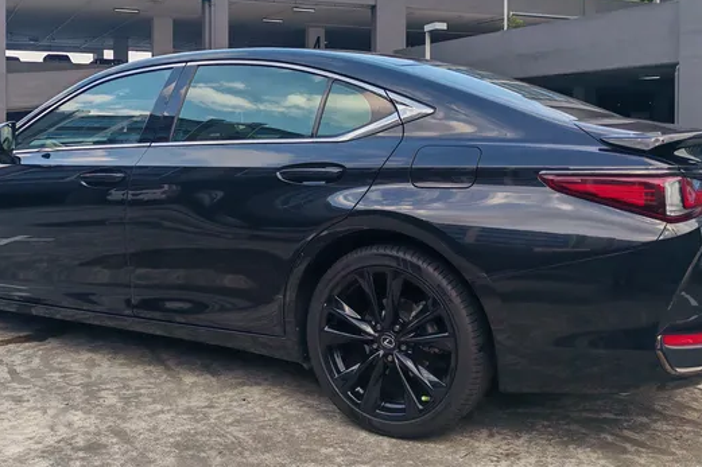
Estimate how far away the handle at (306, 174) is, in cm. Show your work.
Edge pixels: (276, 175), (343, 173)
True span: about 24.2 cm
Span in the image = sqrt((343 - 276)^2 + (175 - 173)^2) = 67 px
Focal length: about 810 px
Distance from the camera = focal length * true span / span in the image = 810 * 24.2 / 67 = 292.6 cm
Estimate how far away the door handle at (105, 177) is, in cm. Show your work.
Edge pixels: (78, 179), (126, 177)
True span: about 20.4 cm
Span in the image = sqrt((126 - 78)^2 + (179 - 177)^2) = 48 px
Distance from the camera = focal length * true span / span in the image = 810 * 20.4 / 48 = 344.2 cm
